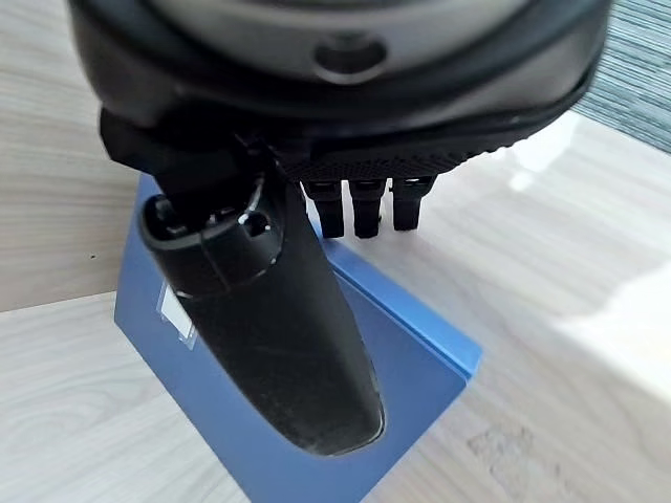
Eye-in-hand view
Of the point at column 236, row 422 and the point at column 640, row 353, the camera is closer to the point at column 640, row 353.
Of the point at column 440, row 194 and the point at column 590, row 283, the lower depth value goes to the point at column 590, row 283.
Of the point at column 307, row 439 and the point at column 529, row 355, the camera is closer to the point at column 307, row 439.
